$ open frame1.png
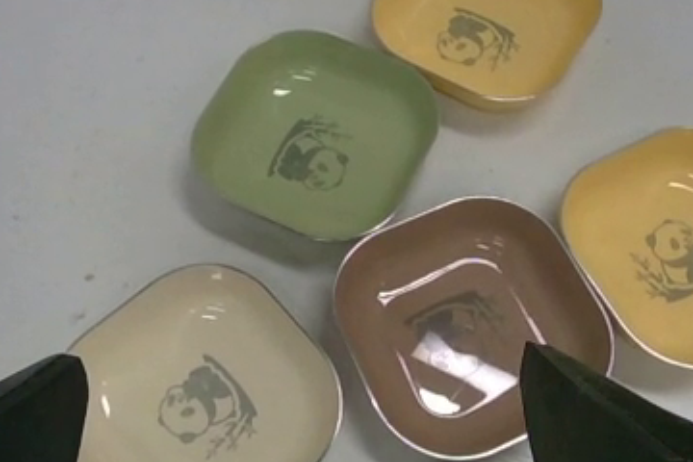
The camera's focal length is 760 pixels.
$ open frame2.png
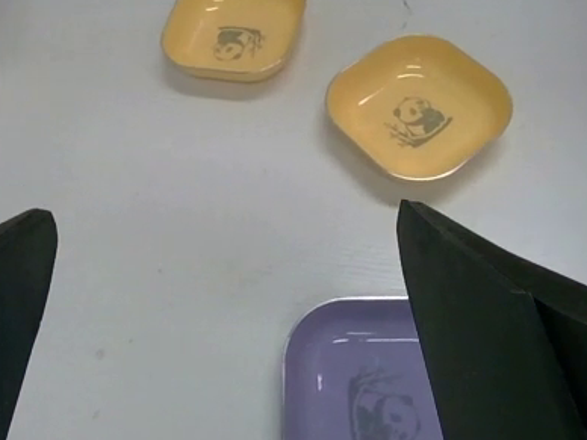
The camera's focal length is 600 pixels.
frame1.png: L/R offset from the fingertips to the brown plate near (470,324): right 0.09 m
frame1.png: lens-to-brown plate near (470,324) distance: 0.46 m
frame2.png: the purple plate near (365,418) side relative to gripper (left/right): right
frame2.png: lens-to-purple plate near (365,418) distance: 0.42 m
